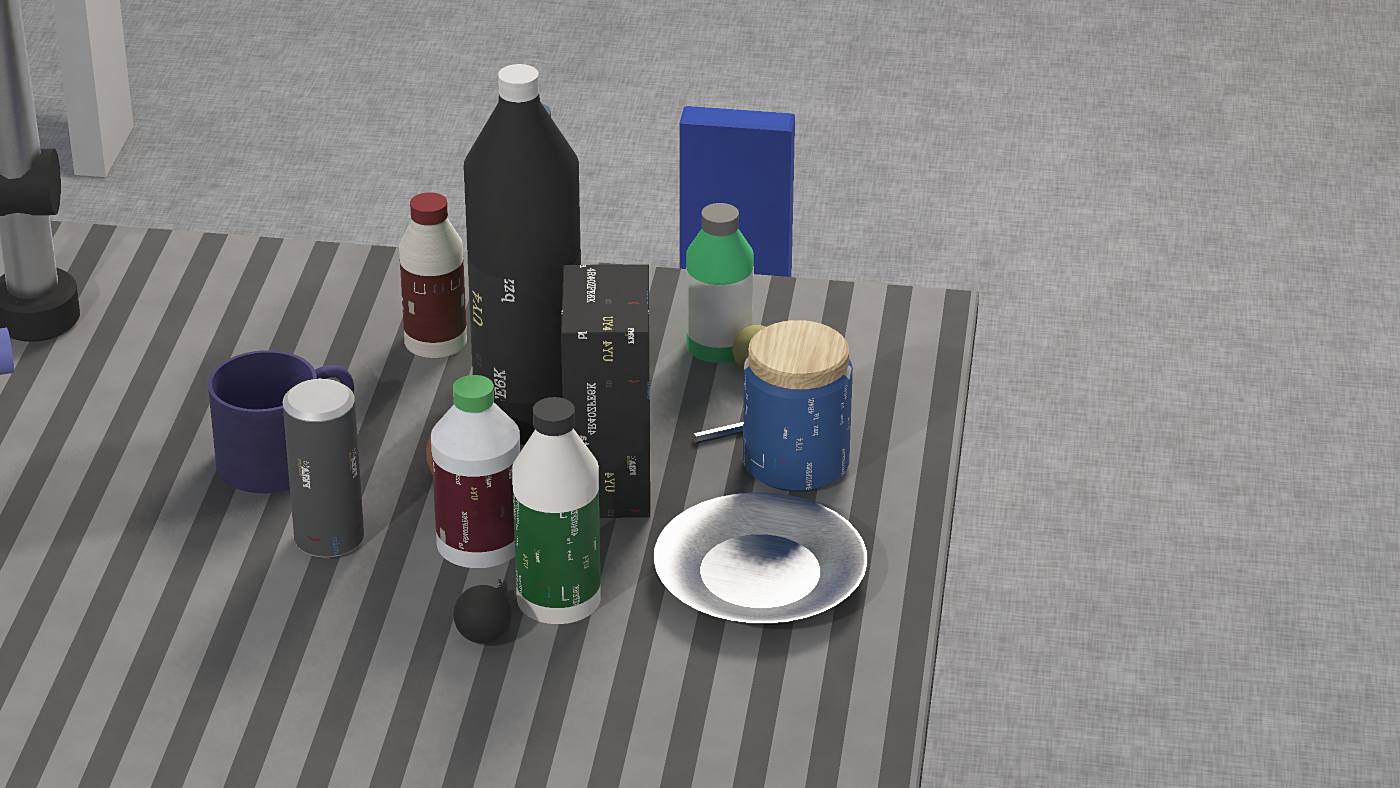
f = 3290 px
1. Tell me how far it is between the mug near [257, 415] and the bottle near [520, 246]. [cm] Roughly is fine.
24 centimeters.
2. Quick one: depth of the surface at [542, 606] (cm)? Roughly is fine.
241 centimeters.
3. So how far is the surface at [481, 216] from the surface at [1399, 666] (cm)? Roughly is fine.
140 centimeters.
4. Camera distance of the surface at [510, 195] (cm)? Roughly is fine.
247 centimeters.
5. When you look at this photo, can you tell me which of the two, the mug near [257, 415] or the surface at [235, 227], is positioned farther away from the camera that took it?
The surface at [235, 227].
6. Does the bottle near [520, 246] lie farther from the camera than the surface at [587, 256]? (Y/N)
N.
